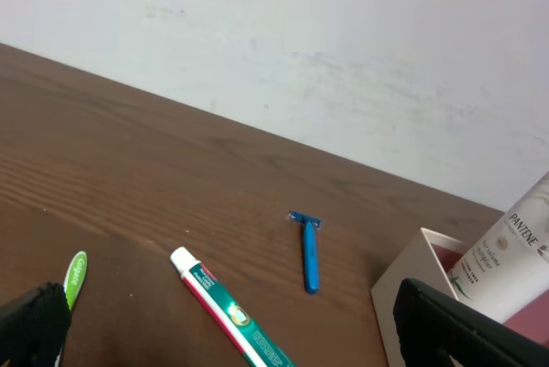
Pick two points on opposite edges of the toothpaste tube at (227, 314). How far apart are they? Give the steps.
Real size: about 2.0 cm
Edge pixels: (219, 322), (238, 304)
Size in pixels = sqrt((238 - 219)^2 + (322 - 304)^2) = 26 px
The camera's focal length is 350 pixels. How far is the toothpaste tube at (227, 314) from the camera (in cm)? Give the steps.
Distance = focal length * real size / size in pixels = 350 * 2.0 / 26 = 26.9 cm
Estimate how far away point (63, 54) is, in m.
0.598
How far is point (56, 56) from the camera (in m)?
0.601
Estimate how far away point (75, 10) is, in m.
0.558
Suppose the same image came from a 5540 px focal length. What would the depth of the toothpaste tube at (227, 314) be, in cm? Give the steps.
Distance = focal length * real size / size in pixels = 5540 * 2.0 / 26 = 426.2 cm
